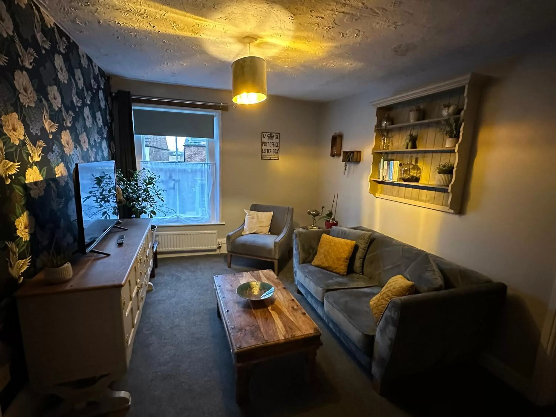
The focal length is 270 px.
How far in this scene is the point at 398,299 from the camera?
162 cm

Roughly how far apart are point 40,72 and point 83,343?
167cm

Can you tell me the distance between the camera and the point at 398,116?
2871 mm

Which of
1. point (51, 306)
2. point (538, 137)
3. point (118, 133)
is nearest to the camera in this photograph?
point (51, 306)

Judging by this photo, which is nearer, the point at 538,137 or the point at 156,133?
the point at 538,137

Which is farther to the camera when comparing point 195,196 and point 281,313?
point 195,196

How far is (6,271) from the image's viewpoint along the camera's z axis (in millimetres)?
1374

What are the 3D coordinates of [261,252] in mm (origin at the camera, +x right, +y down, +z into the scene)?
(-204, 555, 3449)

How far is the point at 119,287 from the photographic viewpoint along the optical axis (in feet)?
4.94

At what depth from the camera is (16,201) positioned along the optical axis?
1444 millimetres

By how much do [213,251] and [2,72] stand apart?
3.06 metres

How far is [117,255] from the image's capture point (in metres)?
1.92

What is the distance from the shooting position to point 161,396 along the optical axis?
1704mm

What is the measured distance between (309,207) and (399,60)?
261 centimetres

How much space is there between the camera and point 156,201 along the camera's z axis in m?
3.63

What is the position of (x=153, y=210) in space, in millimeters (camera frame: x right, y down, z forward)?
(-1730, 25, 3783)

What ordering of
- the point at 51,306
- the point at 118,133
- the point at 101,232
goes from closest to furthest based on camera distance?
the point at 51,306, the point at 101,232, the point at 118,133

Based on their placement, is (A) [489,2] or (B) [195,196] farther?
(B) [195,196]

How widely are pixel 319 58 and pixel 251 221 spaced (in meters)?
2.23

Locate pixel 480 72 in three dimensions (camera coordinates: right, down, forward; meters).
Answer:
(1.56, -1.05, 2.09)

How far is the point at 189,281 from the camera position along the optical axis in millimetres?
3229

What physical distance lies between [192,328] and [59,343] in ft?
3.40

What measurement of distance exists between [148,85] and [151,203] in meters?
1.51
